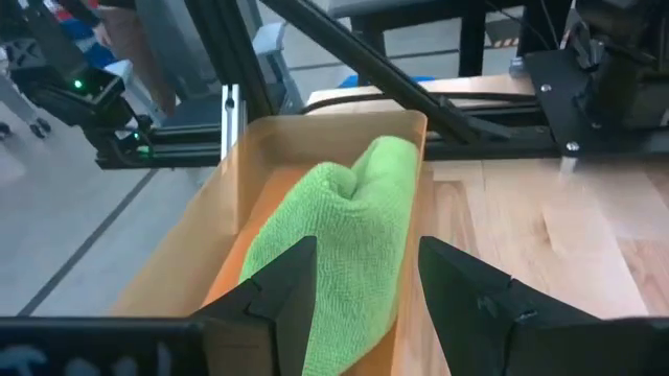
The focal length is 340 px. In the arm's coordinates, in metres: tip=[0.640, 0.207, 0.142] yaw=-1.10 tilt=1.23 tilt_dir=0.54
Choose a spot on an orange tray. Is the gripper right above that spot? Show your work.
Orange tray: at (235, 179)
Where the gripper would land: below the picture
Gap right in the picture ≈ -0.133 m
Gap up in the picture ≈ 0.192 m
Picture right, in the arm's axes = (cos(yaw), sin(yaw)) = (cos(-1.10), sin(-1.10)) = (0.454, -0.891)
Picture up, in the arm's axes = (-sin(yaw), cos(yaw)) = (0.891, 0.454)
Move = gap right × picture right + gap up × picture up = -0.133 × (0.454, -0.891) + 0.192 × (0.891, 0.454) = (0.111, 0.206) m
Goal = tip + move = (0.640, 0.207) + (0.111, 0.206) = (0.751, 0.413) m
Distance to move = √(0.111² + 0.206²) = 0.234 m
Lined up (within 0.02 m)? 0.234 ≥ 0.02, so no
